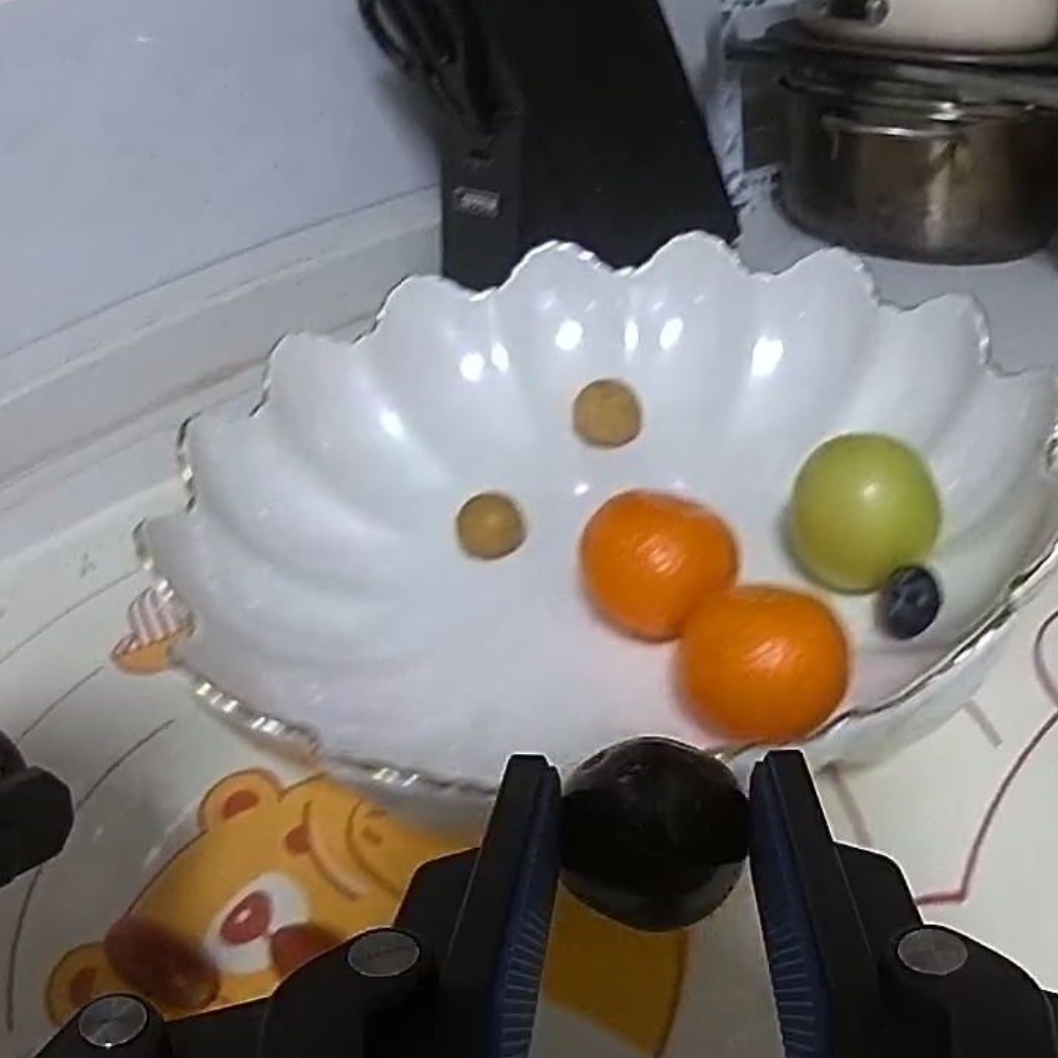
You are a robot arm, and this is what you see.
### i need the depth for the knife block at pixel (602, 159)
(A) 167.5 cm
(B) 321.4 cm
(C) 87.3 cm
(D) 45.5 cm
(D) 45.5 cm

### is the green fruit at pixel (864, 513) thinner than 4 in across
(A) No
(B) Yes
(B) Yes

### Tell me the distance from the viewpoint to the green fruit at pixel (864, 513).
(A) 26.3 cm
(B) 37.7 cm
(A) 26.3 cm

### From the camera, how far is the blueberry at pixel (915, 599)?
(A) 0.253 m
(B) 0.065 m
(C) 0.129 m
(A) 0.253 m

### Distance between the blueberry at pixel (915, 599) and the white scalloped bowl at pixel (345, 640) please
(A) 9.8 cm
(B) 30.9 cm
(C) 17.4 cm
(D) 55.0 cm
(C) 17.4 cm

